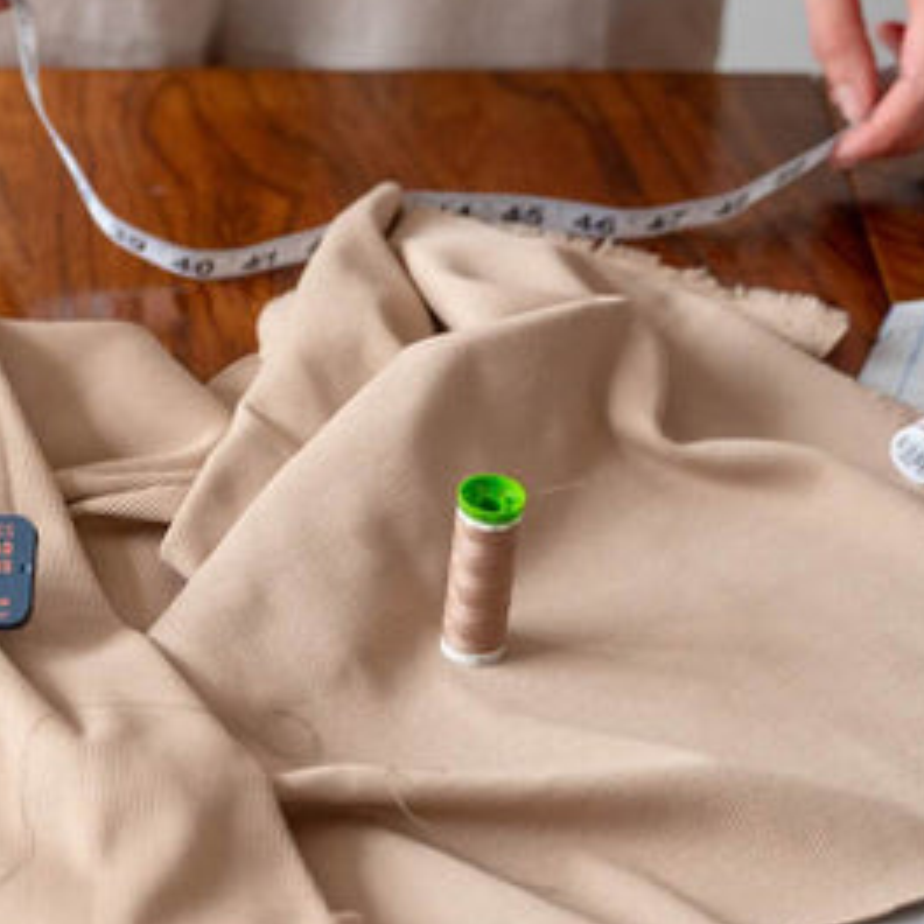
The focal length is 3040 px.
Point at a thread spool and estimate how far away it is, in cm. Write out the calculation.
Position in the image: (481, 568)
Edge pixels: (470, 663), (491, 474)
Apparent size = sqrt((491 - 470)**2 + (663 - 474)**2) = 190 px
True size ~ 5.2 cm
Depth = focal length * true size / apparent size = 3040 * 5.2 / 190 = 83.2 cm
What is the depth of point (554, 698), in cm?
84.3
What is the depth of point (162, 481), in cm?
90.8
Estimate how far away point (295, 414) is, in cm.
92.8
